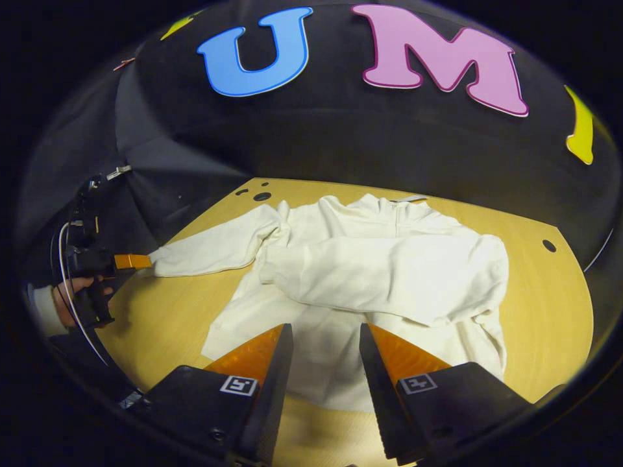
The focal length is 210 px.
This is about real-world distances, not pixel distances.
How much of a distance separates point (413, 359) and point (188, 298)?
38.0cm

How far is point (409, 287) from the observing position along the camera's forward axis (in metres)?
0.254

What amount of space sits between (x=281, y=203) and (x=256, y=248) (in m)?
0.166

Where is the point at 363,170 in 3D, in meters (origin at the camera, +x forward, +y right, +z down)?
(0.525, 0.137, -0.193)

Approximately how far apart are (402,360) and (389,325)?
15.9 centimetres

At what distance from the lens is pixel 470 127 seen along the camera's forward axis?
0.957 feet

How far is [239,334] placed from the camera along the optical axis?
0.245m

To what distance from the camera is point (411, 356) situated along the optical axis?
8.5 centimetres

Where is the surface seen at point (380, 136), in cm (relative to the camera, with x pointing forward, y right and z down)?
(41.6, 15.7, -25.8)

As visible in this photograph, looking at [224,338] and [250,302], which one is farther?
[250,302]

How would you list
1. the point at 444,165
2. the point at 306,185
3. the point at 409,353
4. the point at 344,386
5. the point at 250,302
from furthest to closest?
the point at 306,185 → the point at 444,165 → the point at 250,302 → the point at 344,386 → the point at 409,353

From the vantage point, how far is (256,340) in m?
0.117

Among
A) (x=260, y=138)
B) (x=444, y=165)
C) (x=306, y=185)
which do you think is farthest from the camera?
(x=306, y=185)

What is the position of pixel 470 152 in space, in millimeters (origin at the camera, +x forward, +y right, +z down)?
(343, 365, -219)

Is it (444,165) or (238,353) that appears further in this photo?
(444,165)

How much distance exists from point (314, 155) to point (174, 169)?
0.482m

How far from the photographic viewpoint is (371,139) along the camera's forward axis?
17.03 inches

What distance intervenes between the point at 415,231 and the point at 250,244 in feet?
1.089

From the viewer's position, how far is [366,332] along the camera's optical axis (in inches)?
5.02

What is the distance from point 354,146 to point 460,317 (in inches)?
18.26

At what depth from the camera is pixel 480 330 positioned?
19.4 cm

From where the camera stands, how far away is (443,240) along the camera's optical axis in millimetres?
331

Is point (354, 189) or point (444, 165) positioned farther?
point (354, 189)
